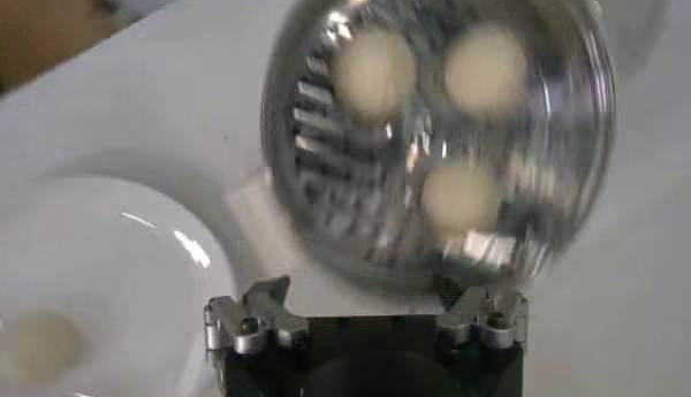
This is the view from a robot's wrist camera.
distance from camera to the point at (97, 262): 18.2 in
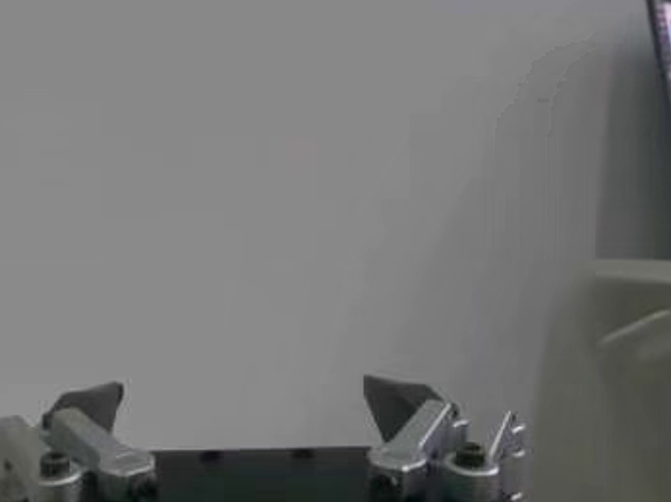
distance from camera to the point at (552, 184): 28.7 in
